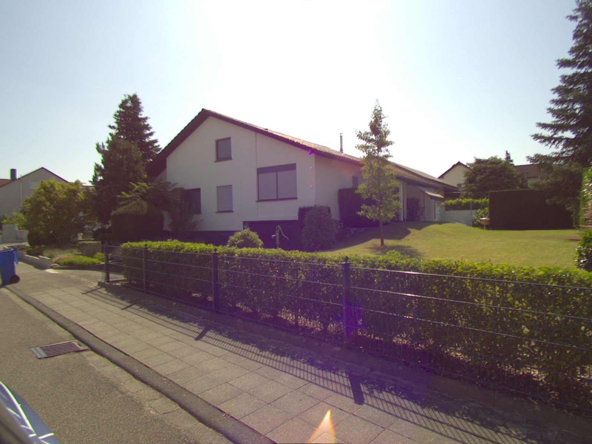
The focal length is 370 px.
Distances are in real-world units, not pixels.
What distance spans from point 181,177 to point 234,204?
4673mm

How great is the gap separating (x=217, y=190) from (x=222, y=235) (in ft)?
7.94

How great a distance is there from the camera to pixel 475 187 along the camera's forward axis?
103ft

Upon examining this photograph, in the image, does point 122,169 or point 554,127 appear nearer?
point 554,127

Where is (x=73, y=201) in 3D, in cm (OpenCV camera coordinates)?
(-1135, -103, 1930)

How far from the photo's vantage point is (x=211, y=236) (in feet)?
68.7

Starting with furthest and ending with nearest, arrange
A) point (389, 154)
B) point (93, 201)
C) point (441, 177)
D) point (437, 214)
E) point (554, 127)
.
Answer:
point (441, 177)
point (437, 214)
point (93, 201)
point (554, 127)
point (389, 154)

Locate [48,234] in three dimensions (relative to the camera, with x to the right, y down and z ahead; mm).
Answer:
(-12201, 577, 18660)

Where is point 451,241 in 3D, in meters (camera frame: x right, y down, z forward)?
(6.20, 0.75, 14.48)

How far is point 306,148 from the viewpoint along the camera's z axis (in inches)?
655

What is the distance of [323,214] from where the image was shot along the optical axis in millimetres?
13966

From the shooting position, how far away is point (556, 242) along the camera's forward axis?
12.6 m

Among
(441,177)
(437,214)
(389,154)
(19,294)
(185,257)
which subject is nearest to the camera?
(185,257)

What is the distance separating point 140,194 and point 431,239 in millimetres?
15111

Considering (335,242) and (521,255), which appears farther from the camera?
(335,242)

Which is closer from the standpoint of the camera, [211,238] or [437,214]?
[211,238]

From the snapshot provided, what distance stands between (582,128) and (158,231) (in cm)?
1871

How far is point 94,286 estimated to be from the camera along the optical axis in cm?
902

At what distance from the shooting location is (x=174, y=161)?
74.1 feet

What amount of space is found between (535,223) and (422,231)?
11924 mm

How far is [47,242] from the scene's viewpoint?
21.4 m

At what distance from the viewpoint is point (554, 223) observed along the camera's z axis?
2301 centimetres

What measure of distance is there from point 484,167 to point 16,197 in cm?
6229
